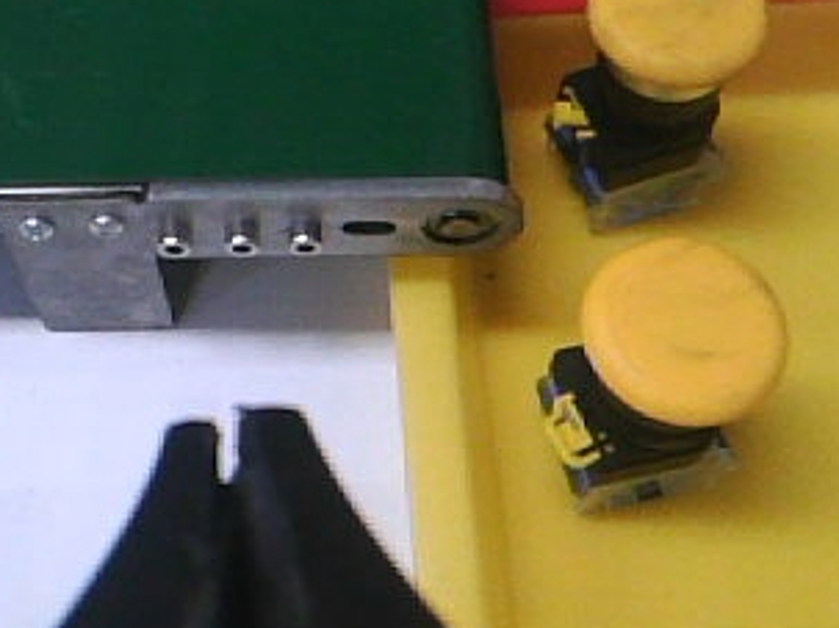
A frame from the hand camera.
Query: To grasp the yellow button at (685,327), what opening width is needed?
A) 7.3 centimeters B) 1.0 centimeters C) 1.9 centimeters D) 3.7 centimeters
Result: D) 3.7 centimeters
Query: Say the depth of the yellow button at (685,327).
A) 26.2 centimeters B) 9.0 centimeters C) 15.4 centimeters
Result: A) 26.2 centimeters
